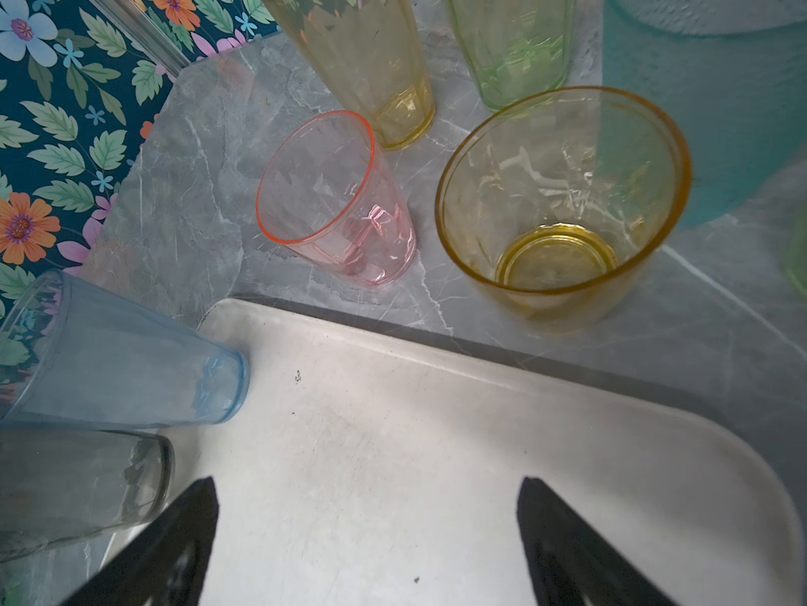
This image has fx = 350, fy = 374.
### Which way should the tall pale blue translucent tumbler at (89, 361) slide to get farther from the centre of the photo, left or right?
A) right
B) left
B

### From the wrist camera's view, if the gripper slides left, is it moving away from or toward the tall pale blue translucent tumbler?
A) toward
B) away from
A

